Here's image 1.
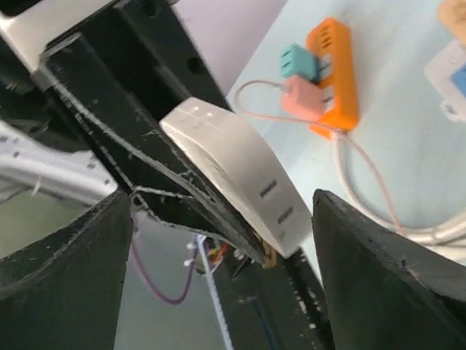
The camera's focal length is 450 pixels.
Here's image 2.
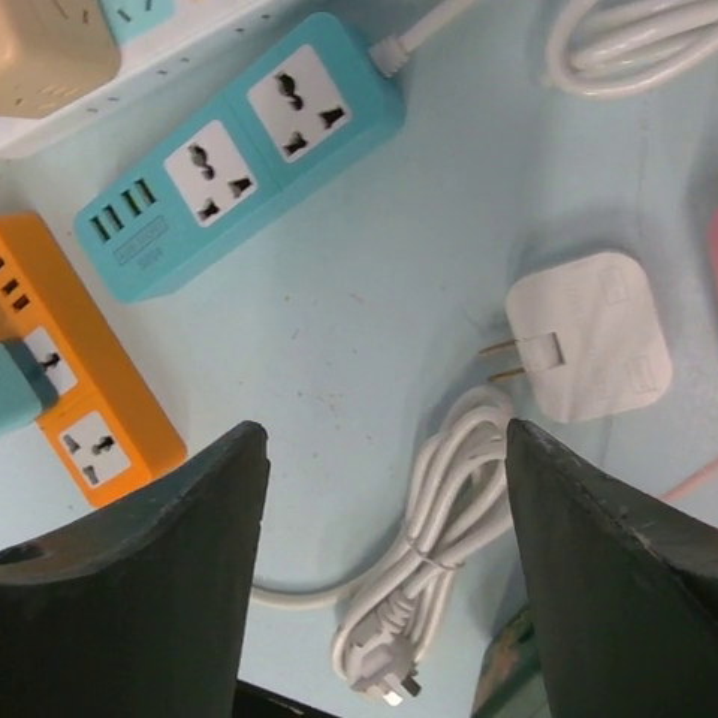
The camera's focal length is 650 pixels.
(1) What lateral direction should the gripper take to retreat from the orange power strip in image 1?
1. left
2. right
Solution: 1
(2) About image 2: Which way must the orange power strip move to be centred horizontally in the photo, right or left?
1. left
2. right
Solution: 2
